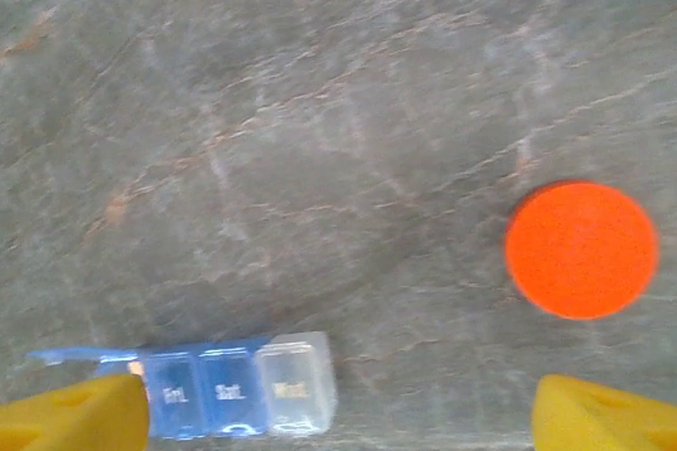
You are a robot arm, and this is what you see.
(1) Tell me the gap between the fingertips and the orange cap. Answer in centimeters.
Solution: 12.5
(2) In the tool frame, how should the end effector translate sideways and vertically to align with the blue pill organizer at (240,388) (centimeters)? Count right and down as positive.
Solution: -4.4, 9.1
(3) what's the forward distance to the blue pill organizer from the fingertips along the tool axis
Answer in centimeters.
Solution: 9.2
